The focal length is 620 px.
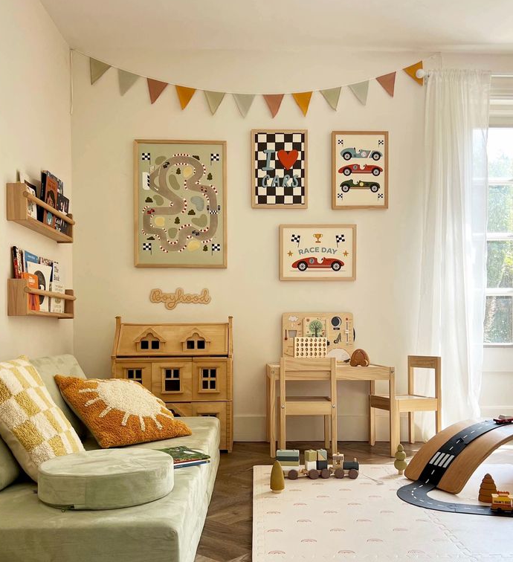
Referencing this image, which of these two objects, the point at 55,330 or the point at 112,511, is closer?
the point at 112,511

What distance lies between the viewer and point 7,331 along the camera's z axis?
116 inches

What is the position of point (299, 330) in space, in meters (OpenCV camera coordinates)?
(0.30, 0.34, 4.30)

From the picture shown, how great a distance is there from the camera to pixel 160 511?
6.05 ft

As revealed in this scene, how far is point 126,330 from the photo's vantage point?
403 centimetres

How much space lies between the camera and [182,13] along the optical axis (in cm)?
379

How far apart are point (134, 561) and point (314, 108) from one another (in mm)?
3404

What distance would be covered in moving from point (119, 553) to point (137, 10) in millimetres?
3159

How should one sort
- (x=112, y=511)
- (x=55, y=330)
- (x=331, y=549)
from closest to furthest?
(x=112, y=511) < (x=331, y=549) < (x=55, y=330)

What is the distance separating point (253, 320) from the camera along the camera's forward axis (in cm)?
432

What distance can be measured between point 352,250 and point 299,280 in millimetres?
430

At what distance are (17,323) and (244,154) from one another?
2.01 meters

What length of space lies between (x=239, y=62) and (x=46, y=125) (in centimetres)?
145

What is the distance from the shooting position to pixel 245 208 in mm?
4338

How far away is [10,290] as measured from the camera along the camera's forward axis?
2935 mm

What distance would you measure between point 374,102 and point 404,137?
0.33 meters

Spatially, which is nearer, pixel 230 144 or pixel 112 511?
pixel 112 511

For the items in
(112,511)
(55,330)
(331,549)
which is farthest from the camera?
(55,330)

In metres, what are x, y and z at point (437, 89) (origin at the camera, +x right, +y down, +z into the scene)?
(1.26, -1.34, 4.32)

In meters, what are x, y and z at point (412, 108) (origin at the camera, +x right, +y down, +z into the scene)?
(1.11, -1.22, 4.39)

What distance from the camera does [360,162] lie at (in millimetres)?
4356

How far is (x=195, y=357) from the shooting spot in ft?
13.0
